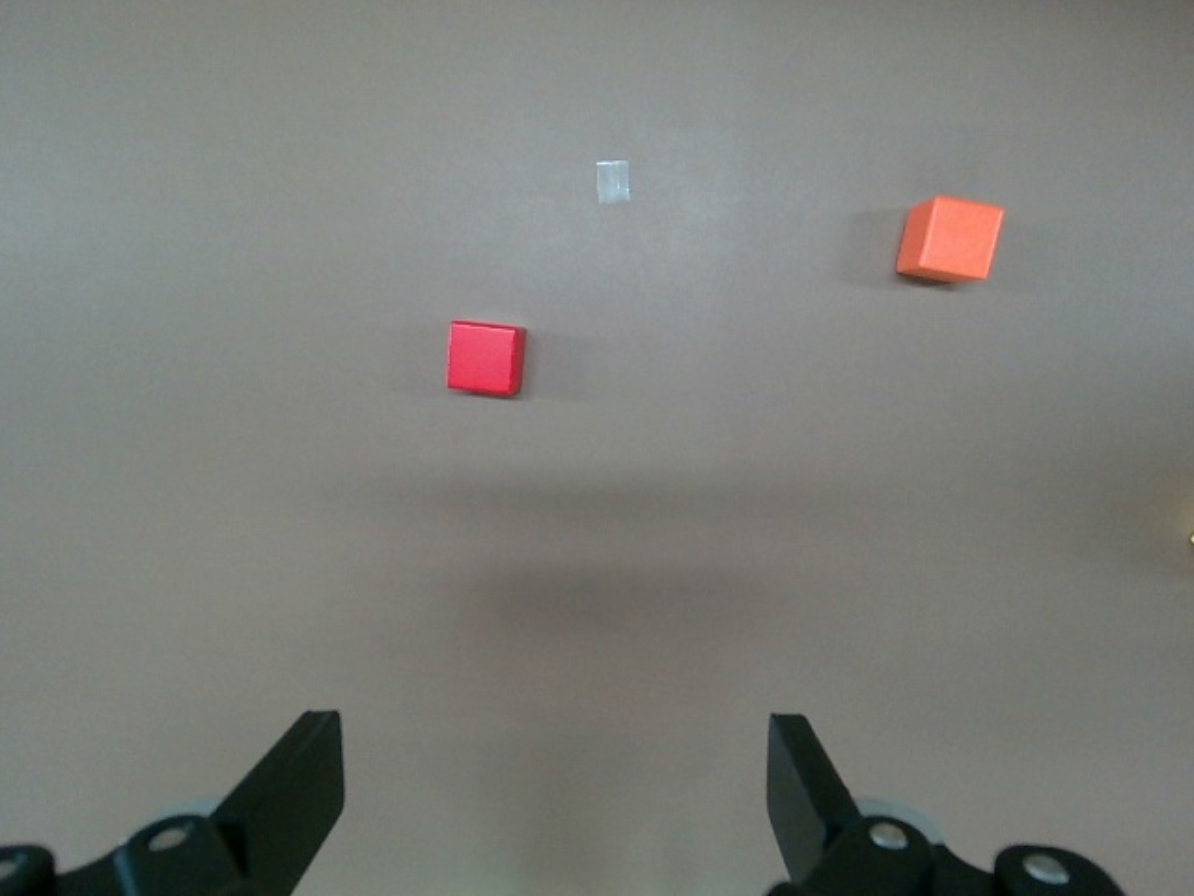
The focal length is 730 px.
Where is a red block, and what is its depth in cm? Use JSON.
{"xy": [487, 353], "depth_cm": 51.8}
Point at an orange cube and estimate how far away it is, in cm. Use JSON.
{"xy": [952, 234], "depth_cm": 49.3}
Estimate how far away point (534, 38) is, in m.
0.521
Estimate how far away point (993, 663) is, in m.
0.606
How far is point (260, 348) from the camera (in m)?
0.569
